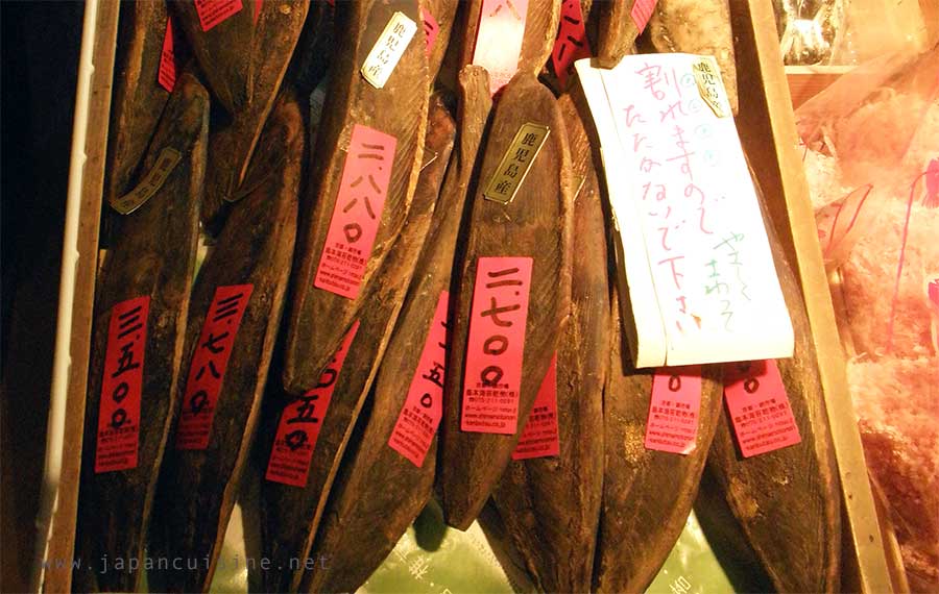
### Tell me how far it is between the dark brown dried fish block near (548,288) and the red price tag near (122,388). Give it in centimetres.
20.0 cm

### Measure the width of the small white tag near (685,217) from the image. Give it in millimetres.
65 mm

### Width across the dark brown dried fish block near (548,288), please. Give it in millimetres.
49 mm

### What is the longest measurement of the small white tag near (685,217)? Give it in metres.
0.146 m

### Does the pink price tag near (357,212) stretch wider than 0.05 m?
No

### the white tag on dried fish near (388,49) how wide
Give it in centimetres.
1.3 cm

